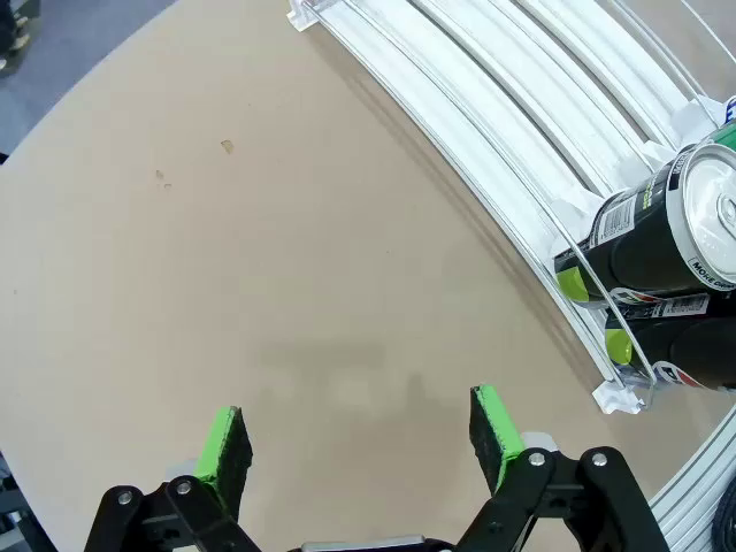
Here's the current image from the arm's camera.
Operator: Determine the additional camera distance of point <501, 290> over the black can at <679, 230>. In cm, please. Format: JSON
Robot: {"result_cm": 14.1}
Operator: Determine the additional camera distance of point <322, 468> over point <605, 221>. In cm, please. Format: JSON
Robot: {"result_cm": 8.2}
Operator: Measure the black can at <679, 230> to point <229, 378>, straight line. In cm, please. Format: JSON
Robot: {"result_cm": 26.3}
